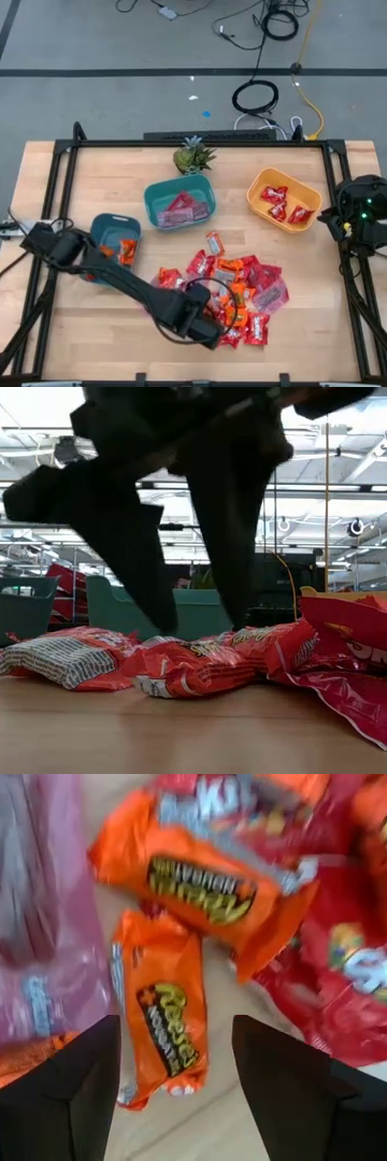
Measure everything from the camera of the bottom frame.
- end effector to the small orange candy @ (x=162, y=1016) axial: 0.3 in
